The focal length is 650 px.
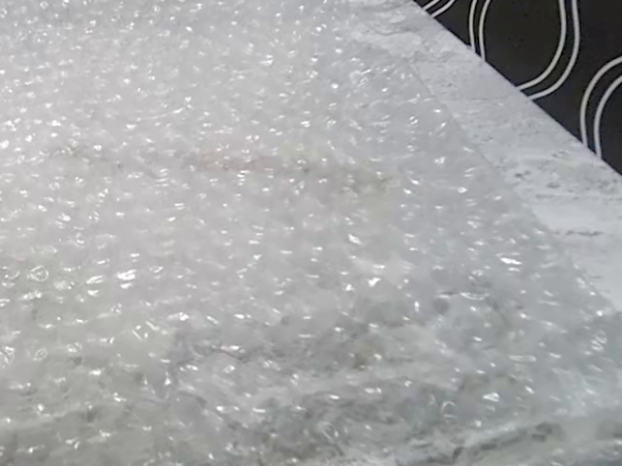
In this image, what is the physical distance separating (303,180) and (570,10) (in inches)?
5.83

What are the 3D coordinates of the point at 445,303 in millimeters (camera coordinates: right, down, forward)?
(37, 21, 228)

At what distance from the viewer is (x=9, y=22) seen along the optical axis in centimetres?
29.5

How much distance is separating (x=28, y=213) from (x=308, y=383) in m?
0.106

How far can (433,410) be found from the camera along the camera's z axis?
7.66 inches

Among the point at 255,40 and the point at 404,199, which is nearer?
the point at 404,199

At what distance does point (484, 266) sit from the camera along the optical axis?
24.6 centimetres

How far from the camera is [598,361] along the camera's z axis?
8.93 inches

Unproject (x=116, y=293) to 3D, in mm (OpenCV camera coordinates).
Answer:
(-59, 17, 199)

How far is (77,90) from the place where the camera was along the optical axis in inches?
10.35

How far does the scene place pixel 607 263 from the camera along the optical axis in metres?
0.260

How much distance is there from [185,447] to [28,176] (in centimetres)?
11.3

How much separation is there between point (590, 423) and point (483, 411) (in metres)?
0.025

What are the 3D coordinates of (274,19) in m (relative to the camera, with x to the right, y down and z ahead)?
(-0.020, -0.093, 0.329)

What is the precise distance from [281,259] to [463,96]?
0.412 ft

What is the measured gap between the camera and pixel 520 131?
0.997ft

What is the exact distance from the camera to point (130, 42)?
29.5 centimetres

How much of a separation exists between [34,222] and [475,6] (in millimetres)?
262

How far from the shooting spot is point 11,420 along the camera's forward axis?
163 mm
